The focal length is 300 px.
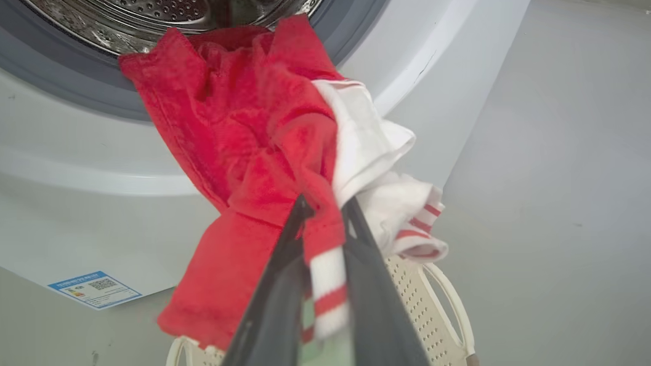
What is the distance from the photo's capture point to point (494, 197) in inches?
23.71

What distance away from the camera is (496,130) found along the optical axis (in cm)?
72.0

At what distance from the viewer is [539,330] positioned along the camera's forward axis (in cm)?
44.6

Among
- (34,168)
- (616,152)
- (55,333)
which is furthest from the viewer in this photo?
(616,152)

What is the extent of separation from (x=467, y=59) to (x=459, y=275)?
357mm

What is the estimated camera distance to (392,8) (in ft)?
0.88

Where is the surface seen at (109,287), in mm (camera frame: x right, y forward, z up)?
(-307, 429, -149)

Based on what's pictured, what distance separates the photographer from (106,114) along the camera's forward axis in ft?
0.85

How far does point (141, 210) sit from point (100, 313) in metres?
0.30

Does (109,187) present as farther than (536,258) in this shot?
No

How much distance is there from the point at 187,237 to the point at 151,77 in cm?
21.4

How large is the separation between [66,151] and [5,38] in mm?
104

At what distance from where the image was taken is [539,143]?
68.4 cm

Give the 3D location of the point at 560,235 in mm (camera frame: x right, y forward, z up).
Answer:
(433, 539, -97)

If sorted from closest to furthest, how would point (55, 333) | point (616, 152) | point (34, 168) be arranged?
1. point (34, 168)
2. point (55, 333)
3. point (616, 152)

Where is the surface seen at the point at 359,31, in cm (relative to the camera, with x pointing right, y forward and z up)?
(3.1, 27.2, 13.8)

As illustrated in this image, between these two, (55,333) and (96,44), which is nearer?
(96,44)

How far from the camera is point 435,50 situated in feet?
0.98

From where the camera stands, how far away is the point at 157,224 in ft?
1.17

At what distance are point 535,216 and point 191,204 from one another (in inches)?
23.66

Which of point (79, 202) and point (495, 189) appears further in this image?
point (495, 189)

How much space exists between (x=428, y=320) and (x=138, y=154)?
0.38 m

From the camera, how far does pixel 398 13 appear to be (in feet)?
0.90
